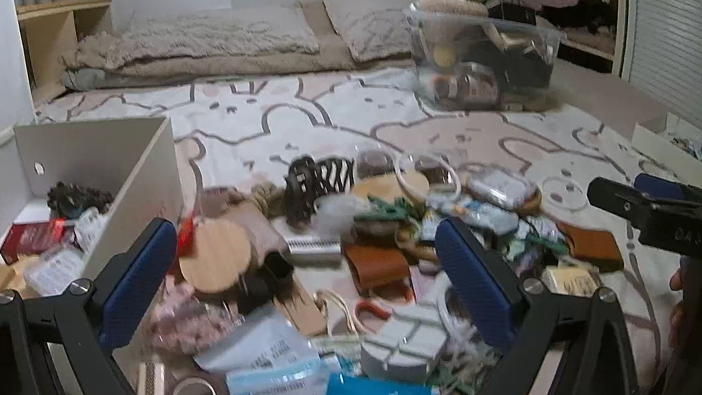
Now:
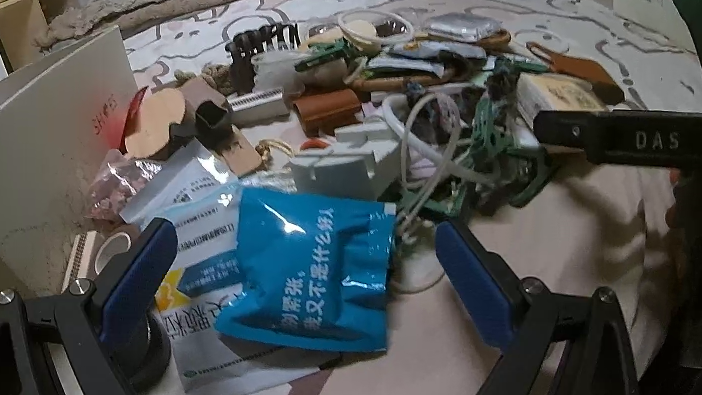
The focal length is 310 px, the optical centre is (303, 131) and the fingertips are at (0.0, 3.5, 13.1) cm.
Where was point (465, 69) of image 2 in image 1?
[500, 240]
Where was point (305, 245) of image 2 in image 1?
out of view
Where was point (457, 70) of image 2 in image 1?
[494, 242]
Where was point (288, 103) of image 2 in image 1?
[342, 252]
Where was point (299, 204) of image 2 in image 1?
[373, 389]
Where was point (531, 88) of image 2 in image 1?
[552, 284]
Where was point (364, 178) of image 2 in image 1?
[422, 372]
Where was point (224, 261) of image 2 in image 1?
out of view
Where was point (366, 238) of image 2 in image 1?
out of view
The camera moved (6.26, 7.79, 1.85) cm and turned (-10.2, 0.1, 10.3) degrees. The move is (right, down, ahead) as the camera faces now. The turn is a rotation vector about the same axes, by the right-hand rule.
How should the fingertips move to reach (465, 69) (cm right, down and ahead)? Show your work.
In image 1: (500, 240)
Lens distortion: too large to triangulate
Depth ≈ 23.2 cm
Right of the camera ≈ 13.7 cm
Down from the camera ≈ -5.3 cm
From the fingertips = (right, down, depth) − fingertips = (13.7, -5.3, 23.2) − (0.0, 3.5, 13.1) = (13.7, -8.8, 10.1) cm
Between the fingers? no
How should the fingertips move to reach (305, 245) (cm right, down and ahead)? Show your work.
In image 1: out of view, so can't triangulate
Depth ≈ 11.0 cm
Right of the camera ≈ 0.1 cm
Down from the camera ≈ 4.2 cm
From the fingertips = (right, down, depth) − fingertips = (0.1, 4.2, 11.0) − (0.0, 3.5, 13.1) = (0.1, 0.7, -2.1) cm
Between the fingers? yes
